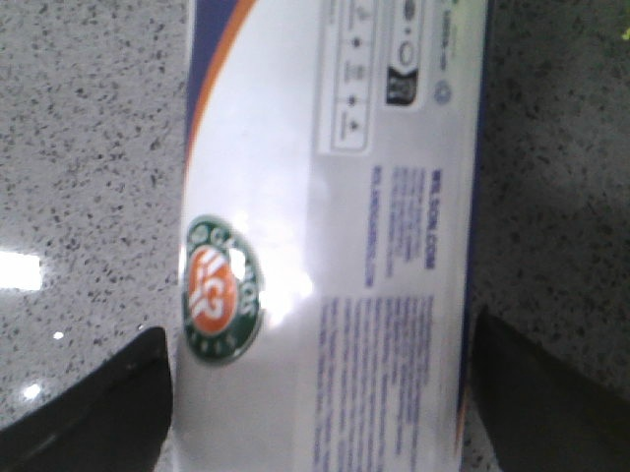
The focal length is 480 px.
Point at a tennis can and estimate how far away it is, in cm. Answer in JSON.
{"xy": [330, 237], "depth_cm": 9.0}
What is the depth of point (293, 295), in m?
0.091
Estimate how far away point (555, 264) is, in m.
0.149
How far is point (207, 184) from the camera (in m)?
0.097
